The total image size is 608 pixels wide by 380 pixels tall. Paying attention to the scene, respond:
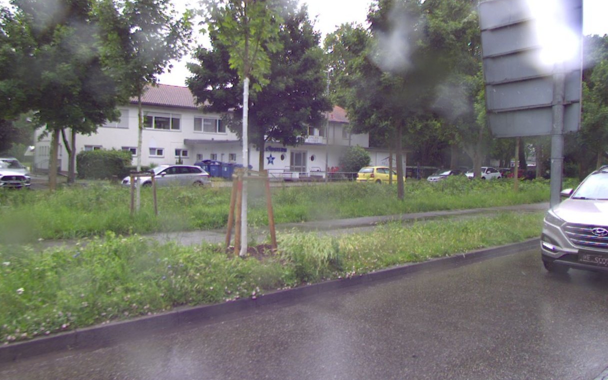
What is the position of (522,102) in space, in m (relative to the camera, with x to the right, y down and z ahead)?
(6.73, -2.62, 15.91)

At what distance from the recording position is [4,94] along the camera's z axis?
51.2 feet

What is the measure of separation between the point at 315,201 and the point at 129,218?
649cm

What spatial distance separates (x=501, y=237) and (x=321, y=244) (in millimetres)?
4691

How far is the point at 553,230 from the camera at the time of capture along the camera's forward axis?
7635 millimetres

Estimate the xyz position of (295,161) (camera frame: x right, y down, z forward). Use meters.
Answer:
(-0.78, -2.31, 41.56)

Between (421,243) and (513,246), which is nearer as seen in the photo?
(421,243)

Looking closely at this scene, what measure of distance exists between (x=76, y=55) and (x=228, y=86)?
784 centimetres

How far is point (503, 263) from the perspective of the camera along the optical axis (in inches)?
408

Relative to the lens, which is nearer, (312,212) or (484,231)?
(484,231)

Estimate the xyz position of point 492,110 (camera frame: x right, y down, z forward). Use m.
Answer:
(6.16, -2.53, 16.75)

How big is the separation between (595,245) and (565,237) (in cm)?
37

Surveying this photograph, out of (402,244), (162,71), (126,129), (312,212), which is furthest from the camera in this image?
(126,129)

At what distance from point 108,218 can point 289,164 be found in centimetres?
3091

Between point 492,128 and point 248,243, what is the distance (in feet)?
38.9

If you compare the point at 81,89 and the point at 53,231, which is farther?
the point at 81,89

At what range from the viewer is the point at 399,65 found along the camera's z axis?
16.4 metres

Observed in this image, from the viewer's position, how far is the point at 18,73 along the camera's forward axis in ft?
53.5

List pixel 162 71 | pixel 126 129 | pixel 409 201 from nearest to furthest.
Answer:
1. pixel 162 71
2. pixel 409 201
3. pixel 126 129

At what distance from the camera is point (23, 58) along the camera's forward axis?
15.6 metres

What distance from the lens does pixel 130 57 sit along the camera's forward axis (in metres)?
10.8

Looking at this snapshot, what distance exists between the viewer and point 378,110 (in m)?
15.9

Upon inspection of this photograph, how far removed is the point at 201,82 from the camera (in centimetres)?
2177
